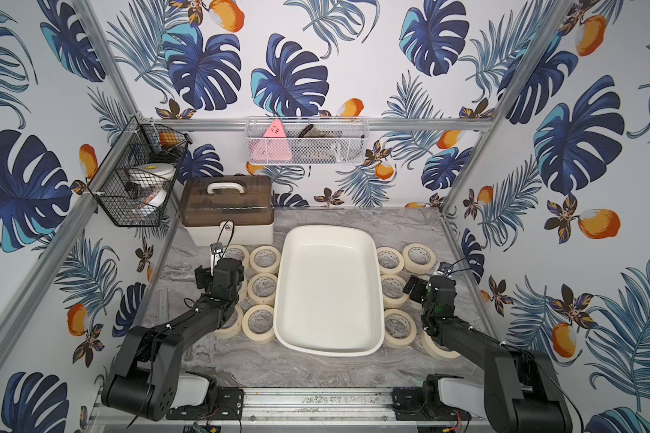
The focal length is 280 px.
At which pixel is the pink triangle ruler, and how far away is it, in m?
(274, 147), 0.886 m
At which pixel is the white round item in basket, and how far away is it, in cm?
(149, 175), 80.4 cm
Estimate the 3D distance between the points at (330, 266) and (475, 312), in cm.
50.1
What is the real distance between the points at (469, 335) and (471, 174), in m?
0.759
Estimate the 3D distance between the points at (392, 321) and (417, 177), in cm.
59.6
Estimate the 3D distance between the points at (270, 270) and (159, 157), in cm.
54.5
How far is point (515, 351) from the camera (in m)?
0.481
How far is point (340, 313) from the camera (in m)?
0.910
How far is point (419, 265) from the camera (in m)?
1.019
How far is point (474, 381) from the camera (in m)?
0.802
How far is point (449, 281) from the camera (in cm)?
72.0
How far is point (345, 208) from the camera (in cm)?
126.0
